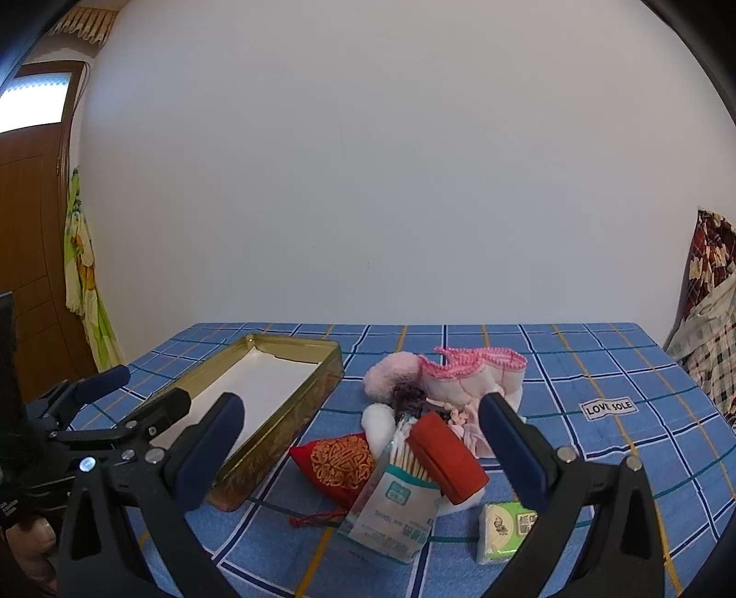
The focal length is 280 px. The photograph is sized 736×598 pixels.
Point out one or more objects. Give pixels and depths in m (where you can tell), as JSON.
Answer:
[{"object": "red case", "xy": [446, 460], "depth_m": 0.180}, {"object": "red embroidered pouch", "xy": [340, 465], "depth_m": 0.225}, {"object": "dark purple scrunchie", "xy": [407, 398], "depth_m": 0.285}, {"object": "pink fluffy ball", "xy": [391, 375], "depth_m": 0.304}, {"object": "tabletop", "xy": [606, 437]}, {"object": "white pom-pom", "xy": [375, 425], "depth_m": 0.273}]

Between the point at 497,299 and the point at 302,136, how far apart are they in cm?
51.4

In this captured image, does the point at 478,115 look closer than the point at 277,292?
Yes

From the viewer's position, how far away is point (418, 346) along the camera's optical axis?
0.49 m

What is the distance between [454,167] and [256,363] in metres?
0.50

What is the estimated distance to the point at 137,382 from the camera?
0.43m

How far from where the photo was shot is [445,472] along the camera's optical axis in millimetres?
175

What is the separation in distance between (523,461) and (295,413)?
269 millimetres

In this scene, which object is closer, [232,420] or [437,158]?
[232,420]

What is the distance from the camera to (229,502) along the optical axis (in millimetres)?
196

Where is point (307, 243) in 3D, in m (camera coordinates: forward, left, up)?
(0.576, 0.112, 0.151)

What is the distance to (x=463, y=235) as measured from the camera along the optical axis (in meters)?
0.48

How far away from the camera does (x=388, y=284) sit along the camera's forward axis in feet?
1.84

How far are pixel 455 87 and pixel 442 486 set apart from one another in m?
0.59

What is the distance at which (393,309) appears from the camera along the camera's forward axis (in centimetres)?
57.9

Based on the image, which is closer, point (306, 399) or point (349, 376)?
point (306, 399)

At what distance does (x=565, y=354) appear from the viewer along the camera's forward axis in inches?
14.87

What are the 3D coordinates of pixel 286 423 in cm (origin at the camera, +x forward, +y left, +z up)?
(28.4, 8.0, -11.8)
